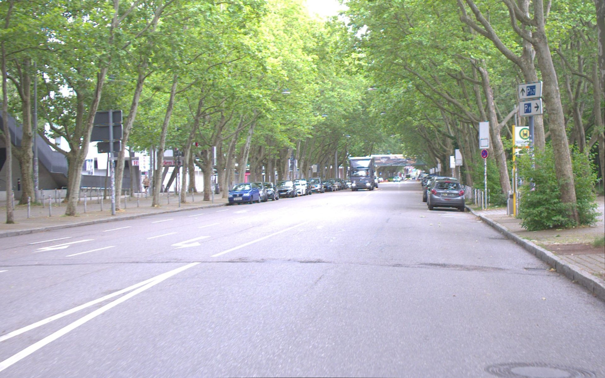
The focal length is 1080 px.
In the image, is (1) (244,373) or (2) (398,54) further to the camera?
(2) (398,54)

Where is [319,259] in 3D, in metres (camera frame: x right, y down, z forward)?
(0.33, 1.28, 18.65)

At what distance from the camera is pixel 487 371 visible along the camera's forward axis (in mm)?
8686

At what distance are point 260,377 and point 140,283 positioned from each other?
23.0 feet

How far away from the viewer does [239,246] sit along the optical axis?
2265 centimetres

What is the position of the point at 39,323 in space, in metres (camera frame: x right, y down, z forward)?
(-2.60, 1.37, 10.75)

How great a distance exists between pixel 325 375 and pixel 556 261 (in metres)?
12.7

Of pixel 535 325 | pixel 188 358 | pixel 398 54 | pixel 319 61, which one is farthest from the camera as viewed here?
pixel 319 61

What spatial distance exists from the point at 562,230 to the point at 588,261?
30.6 ft

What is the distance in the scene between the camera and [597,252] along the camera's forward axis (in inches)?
820

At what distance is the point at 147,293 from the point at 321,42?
67.5m

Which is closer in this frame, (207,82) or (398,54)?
(398,54)

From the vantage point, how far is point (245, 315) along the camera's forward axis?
11.6 m

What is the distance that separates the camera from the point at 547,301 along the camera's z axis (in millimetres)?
13704

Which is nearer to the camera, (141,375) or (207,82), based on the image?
(141,375)

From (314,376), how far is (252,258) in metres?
11.2

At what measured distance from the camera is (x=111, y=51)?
41.5 m

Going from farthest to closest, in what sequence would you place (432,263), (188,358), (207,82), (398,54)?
(207,82), (398,54), (432,263), (188,358)

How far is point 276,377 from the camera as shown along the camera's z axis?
8094 millimetres

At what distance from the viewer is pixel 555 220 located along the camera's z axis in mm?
28130

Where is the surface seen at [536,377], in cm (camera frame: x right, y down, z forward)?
(185, 150, 846)

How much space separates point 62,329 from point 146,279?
5.03 m

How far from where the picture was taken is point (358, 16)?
167ft
